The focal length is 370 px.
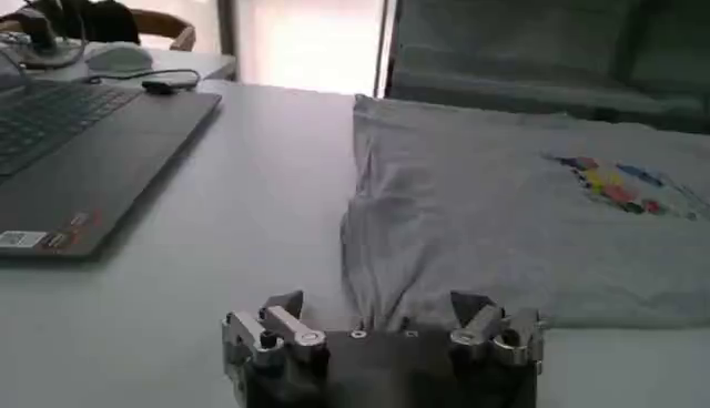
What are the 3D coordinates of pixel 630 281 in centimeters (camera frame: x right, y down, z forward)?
(20.5, 5.4, 27.1)

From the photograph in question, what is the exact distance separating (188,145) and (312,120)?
17.2 cm

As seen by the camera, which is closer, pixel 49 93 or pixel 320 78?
pixel 49 93

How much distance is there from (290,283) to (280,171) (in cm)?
16.1

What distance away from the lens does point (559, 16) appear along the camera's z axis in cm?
133.7

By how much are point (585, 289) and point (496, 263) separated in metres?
0.061

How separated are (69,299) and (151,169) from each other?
142 millimetres

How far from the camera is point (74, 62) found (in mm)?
634

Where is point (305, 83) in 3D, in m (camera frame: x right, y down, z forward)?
(-0.235, -0.580, 1.699)

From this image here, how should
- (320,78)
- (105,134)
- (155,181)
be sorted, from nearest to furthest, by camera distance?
(155,181), (105,134), (320,78)

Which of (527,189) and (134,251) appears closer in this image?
(134,251)

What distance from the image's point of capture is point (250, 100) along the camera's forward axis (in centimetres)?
55.5

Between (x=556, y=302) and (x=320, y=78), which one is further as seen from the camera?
(x=320, y=78)

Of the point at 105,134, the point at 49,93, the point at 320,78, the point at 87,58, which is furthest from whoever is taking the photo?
the point at 320,78

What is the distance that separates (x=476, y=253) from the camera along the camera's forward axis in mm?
284

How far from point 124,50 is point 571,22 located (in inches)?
57.49

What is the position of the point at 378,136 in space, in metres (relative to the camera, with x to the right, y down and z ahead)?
(0.029, -0.093, 0.477)

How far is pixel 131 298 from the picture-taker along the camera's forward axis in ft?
0.711

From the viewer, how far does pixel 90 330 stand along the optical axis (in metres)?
0.196

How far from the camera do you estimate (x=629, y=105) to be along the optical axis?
114.4 centimetres

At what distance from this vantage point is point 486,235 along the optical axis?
1.007 ft

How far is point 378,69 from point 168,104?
3.630ft

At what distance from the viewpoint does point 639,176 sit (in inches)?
17.83
